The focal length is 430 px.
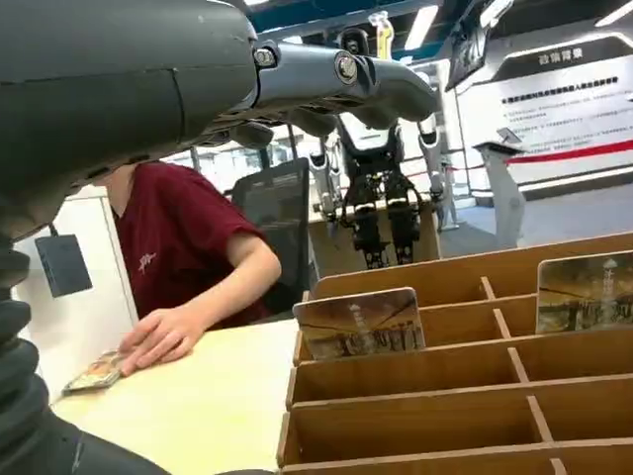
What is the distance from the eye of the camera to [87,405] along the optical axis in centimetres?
47.9

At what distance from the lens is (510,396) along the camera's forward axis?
162mm

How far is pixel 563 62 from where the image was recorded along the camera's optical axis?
13.476 feet

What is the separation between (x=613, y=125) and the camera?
161.68 inches

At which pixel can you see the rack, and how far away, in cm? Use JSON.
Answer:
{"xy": [492, 397], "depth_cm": 16.3}

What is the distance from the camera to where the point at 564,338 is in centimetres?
17.8

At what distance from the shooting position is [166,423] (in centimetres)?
40.2

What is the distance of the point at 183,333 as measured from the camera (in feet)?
1.958

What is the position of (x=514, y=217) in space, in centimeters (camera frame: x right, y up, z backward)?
(129.2, 13.2, -272.9)

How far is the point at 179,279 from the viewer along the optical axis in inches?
31.35

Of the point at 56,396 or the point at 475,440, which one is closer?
the point at 475,440

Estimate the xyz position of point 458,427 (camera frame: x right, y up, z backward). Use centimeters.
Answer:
(5.7, -7.6, -16.7)

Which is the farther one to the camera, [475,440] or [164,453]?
[164,453]

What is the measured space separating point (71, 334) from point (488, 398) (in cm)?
54.6

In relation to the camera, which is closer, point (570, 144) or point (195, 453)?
point (195, 453)

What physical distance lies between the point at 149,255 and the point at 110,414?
0.380 metres

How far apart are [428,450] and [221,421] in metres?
0.264
